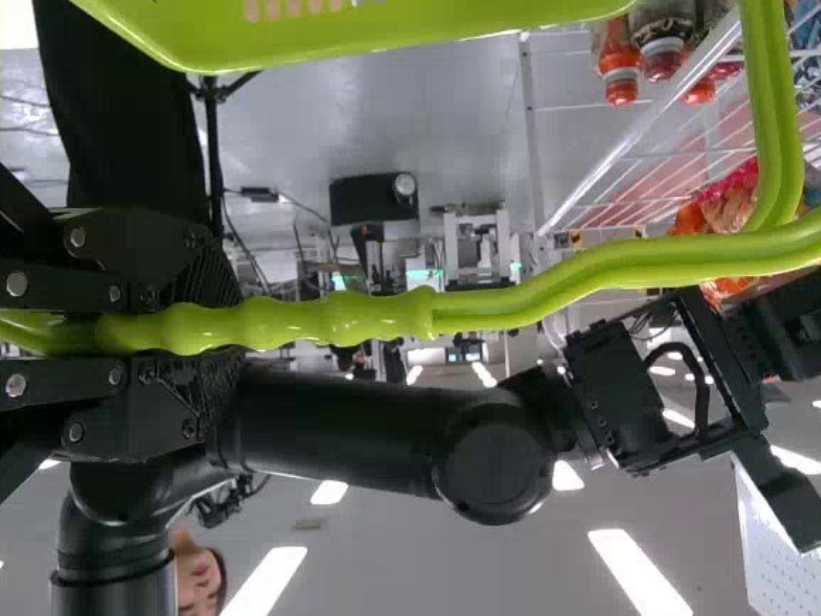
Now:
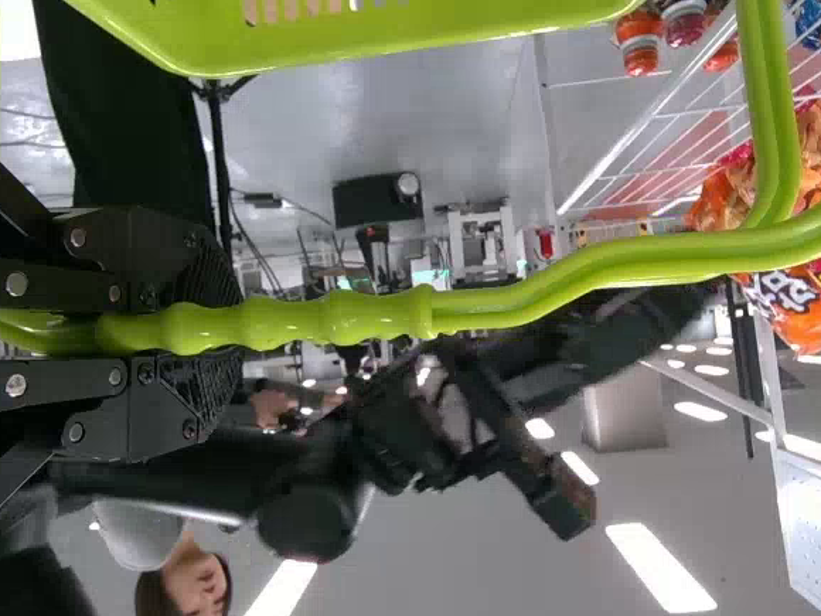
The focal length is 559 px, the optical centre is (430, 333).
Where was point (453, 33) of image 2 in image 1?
moved
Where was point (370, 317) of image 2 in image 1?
moved
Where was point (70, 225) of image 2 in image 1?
on the gripper
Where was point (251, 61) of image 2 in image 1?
moved
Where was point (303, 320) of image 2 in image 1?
moved
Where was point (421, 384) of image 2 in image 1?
moved
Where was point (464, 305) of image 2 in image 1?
moved
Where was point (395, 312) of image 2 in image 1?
moved
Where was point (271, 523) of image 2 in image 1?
moved
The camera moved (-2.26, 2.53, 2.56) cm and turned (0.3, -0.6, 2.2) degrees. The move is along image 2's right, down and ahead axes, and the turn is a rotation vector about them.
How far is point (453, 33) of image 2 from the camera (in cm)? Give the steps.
In image 1: it moved, so can't triangulate
Depth by eye ≈ 28.8 cm
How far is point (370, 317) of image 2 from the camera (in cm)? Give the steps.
In image 1: it moved, so can't triangulate
Depth by eye ≈ 15.5 cm
